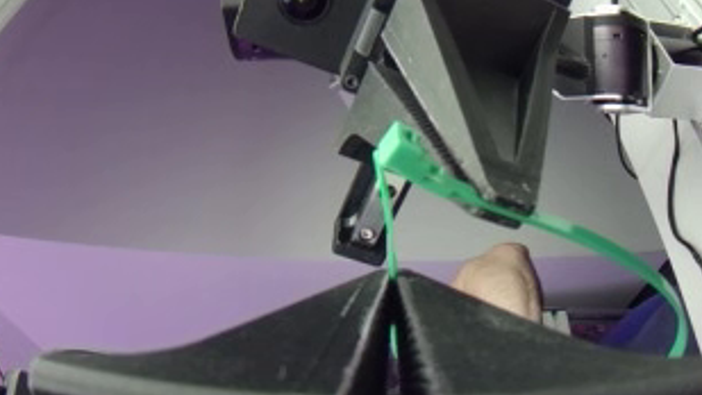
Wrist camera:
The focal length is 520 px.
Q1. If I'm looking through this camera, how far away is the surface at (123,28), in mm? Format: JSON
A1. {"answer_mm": 2108}

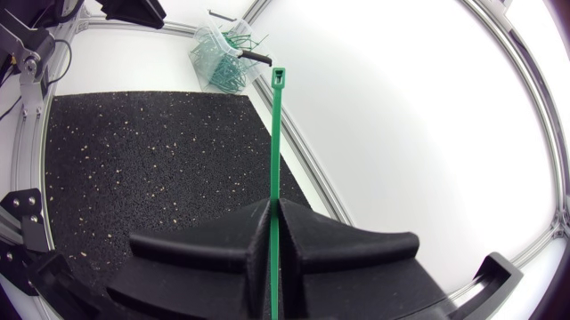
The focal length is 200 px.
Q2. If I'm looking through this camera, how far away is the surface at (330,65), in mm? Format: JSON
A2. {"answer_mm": 589}

